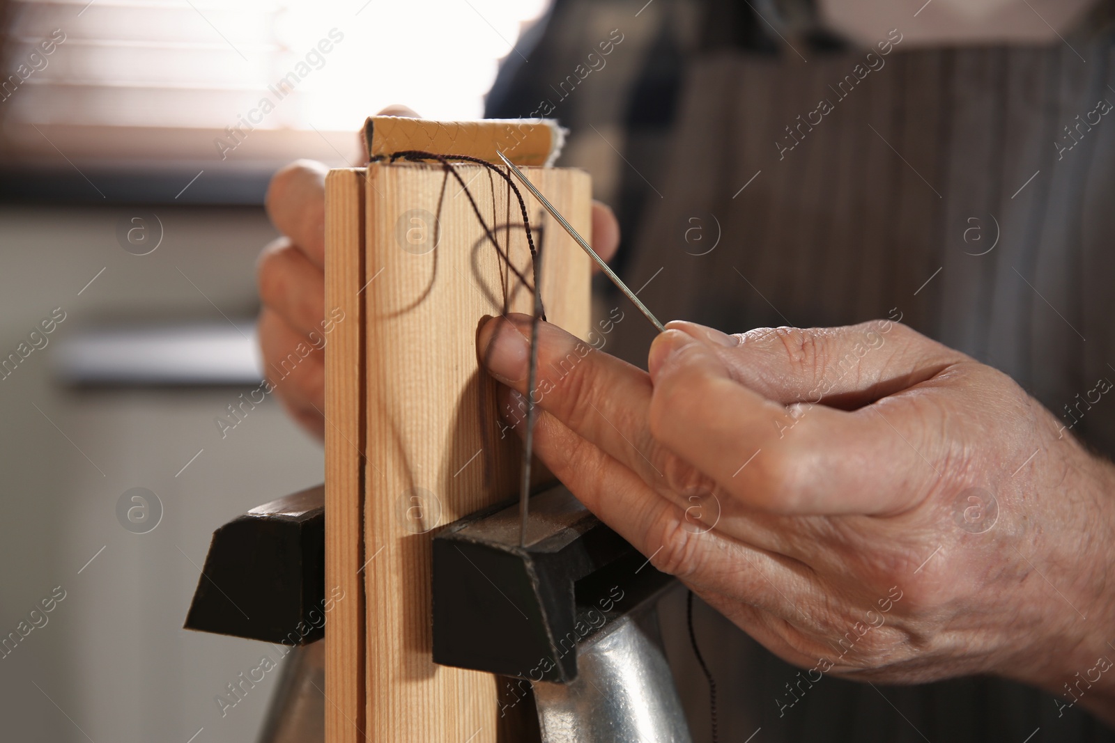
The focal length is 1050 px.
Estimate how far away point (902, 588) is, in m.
0.20
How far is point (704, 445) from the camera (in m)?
0.17
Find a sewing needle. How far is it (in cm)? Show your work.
Pixel: (581, 243)
Opposite edges: (496, 152), (663, 332)
Span in the image = sqrt((663 - 496)^2 + (332 - 152)^2) = 246 px
Real span ≈ 4.6 cm
Distance = focal length * real span / span in the image = 1050 * 4.6 / 246 = 19.6 cm
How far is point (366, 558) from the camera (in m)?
0.18
